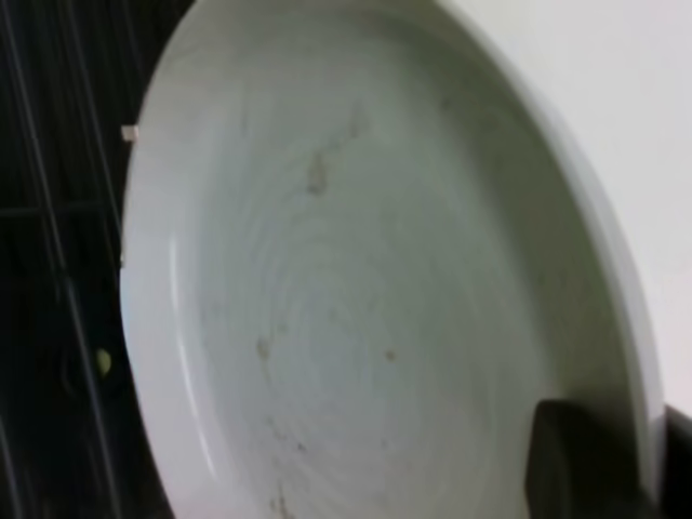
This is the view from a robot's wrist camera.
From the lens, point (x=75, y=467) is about 31 centimeters away.
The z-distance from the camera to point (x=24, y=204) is 31 centimeters.
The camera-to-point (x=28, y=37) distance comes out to 32 centimeters.
